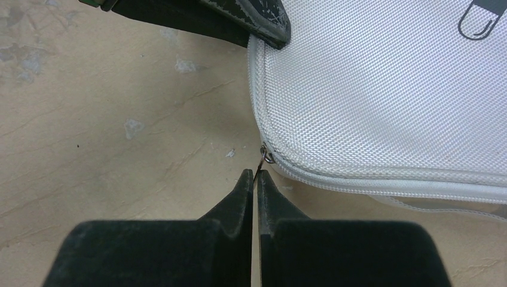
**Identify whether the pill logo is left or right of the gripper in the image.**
right

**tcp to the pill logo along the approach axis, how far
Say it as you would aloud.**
two inches

